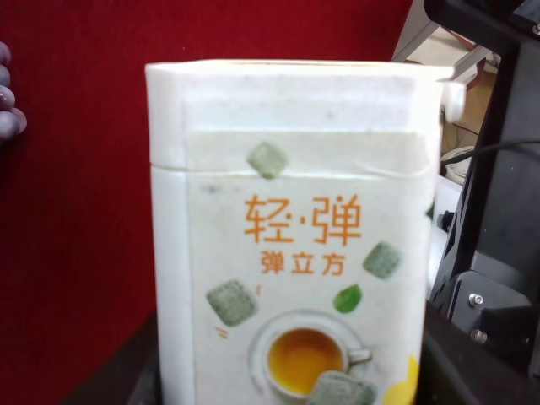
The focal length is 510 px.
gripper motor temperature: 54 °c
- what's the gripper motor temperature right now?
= 54 °c
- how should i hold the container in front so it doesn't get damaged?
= grip it gently by its sides and keep it upright so the lid stays shut and nothing spills.
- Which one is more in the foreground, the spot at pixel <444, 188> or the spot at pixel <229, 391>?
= spot at pixel <229, 391>
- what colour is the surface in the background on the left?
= it's a deep red.
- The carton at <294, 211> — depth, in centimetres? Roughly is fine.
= 7
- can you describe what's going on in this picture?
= a white plastic container with chinese writing and a printed cup of tea fills the middle of the view, with dark gripper parts near the bottom. behind it is a plain, richly coloured surface, with something bumpy and purplish at the left edge. on the right there's a black frame with screws and a cable.
